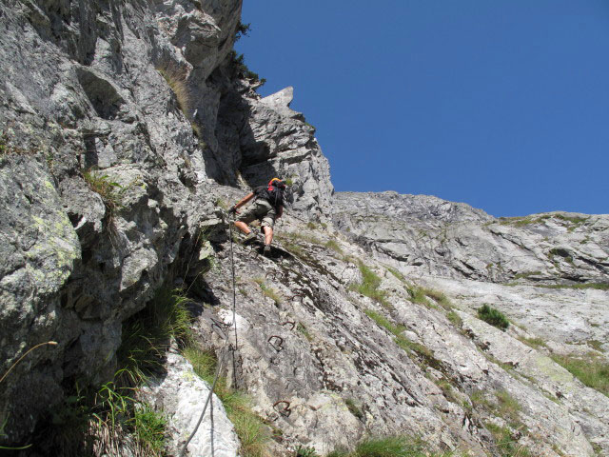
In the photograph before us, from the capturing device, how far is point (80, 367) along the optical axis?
3.30 meters

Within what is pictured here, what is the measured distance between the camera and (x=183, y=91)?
41.6 ft

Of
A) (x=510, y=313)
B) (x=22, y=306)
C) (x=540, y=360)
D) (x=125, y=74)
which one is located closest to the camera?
(x=22, y=306)

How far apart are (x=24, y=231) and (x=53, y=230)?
27cm

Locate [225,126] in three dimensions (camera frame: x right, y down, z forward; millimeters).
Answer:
(-6032, -7860, 28000)

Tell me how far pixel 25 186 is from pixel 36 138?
0.81 meters

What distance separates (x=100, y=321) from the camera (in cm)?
365

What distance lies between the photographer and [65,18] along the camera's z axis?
236 inches

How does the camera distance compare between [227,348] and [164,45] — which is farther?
[164,45]

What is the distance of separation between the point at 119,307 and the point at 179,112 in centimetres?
835

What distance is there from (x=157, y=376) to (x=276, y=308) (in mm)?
3006

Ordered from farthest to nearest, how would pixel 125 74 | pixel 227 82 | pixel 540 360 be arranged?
pixel 227 82
pixel 540 360
pixel 125 74

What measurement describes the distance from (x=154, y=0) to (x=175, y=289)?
1986 centimetres

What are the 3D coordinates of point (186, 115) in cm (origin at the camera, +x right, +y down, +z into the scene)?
(-392, -376, 1214)

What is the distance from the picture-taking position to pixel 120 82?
24.7 feet

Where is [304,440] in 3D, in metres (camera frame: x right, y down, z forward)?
(-0.01, 2.62, 4.51)

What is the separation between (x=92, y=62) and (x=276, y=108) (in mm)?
28275

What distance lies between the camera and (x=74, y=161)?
384cm

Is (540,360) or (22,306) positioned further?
(540,360)

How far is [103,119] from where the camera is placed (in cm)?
535

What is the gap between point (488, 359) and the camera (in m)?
10.7

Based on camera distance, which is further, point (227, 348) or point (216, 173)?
point (216, 173)

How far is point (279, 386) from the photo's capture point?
5.18 metres
